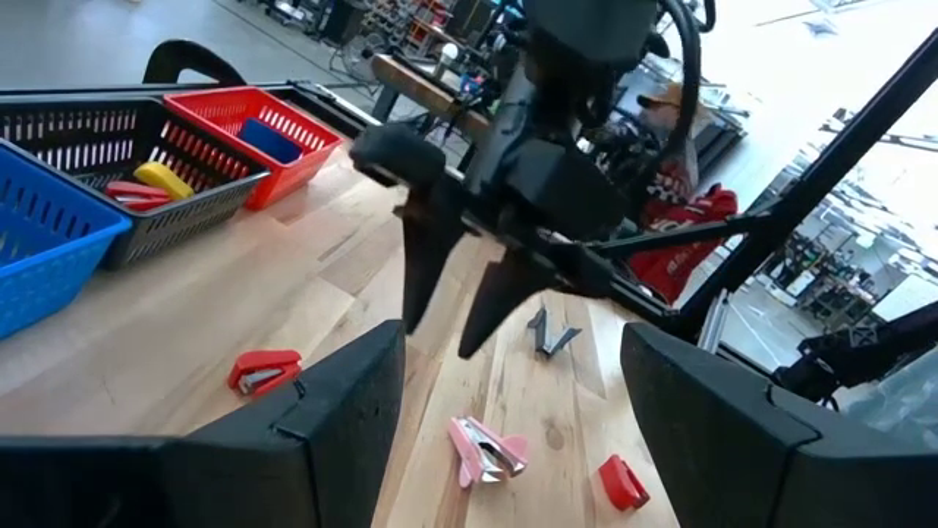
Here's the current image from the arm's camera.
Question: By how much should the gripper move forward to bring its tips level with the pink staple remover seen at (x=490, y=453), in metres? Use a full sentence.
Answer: Along the gripper's pointing direction, the pink staple remover seen at (x=490, y=453) lies ahead of the fingertips by 0.159 metres.

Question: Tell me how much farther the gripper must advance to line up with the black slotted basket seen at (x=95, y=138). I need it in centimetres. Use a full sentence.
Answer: In the gripper's forward direction, the gap from the tips to the black slotted basket seen at (x=95, y=138) measures 24.9 centimetres.

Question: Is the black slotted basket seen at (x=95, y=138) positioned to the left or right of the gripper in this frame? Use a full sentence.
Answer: To line up with the black slotted basket seen at (x=95, y=138), the gripper must shift left.

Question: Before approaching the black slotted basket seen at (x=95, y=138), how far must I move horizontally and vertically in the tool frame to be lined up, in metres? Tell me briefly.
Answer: Move 0.280 metres to the left and 0.029 metres up.

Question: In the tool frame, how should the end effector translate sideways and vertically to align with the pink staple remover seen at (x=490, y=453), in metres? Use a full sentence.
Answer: The gripper should go 0.001 metres to the right and 0.169 metres down.

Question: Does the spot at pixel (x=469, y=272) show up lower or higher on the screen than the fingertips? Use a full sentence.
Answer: In the picture, the spot at pixel (x=469, y=272) appears higher than the fingertips.

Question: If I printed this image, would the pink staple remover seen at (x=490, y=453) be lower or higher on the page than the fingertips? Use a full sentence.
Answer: The pink staple remover seen at (x=490, y=453) is lower in the image.

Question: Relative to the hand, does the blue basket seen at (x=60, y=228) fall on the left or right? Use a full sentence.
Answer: Horizontally, the blue basket seen at (x=60, y=228) is offset from the gripper to the left.

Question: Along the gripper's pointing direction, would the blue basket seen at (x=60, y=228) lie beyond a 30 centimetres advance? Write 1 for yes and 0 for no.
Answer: 0

